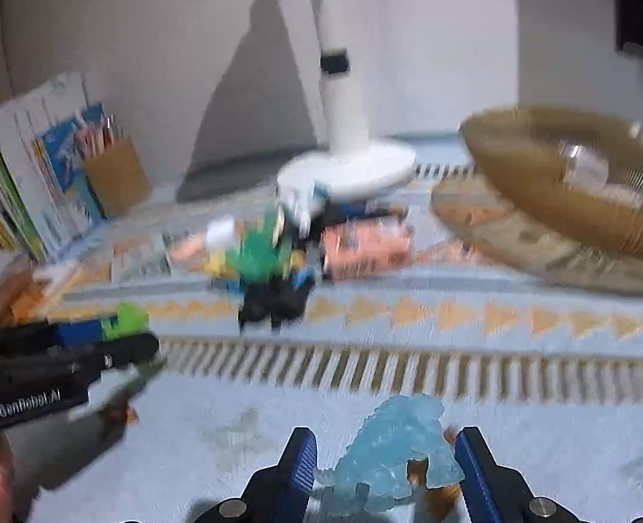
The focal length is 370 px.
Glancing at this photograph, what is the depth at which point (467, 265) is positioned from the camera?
236 millimetres

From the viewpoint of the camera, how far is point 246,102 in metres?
0.509

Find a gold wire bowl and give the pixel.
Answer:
[599, 188]

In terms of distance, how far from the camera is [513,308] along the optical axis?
0.193 m

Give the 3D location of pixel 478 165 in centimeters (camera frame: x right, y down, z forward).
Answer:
(10.9, -7.4, 24.4)

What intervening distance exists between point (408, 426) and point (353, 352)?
3.19 inches

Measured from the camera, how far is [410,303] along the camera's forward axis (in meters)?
0.216

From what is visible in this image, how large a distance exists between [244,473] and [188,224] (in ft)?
1.085

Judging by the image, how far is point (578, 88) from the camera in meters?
0.344

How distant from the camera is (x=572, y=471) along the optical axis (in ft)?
0.348

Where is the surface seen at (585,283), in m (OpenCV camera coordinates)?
(0.170, 0.006, 0.196)

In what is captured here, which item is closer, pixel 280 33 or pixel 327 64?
pixel 327 64

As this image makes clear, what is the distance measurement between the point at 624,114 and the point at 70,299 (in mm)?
712

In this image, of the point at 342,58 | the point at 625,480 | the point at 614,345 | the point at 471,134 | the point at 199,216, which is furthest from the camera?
the point at 199,216

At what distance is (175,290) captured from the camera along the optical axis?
0.300 meters

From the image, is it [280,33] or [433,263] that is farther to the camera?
[280,33]

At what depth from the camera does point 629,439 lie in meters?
0.106

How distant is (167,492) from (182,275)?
0.205 m
